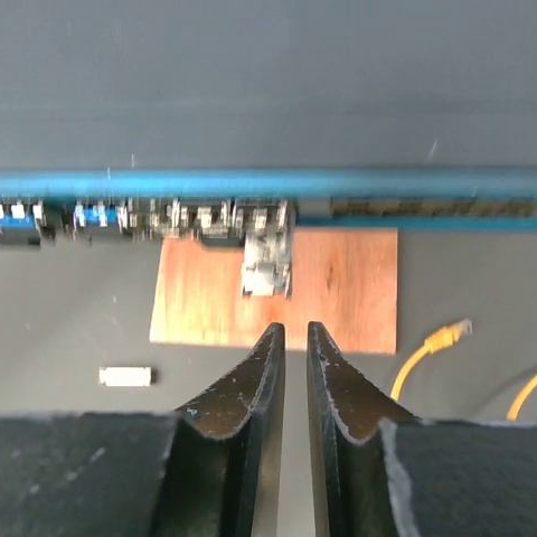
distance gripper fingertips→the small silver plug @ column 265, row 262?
1.4 in

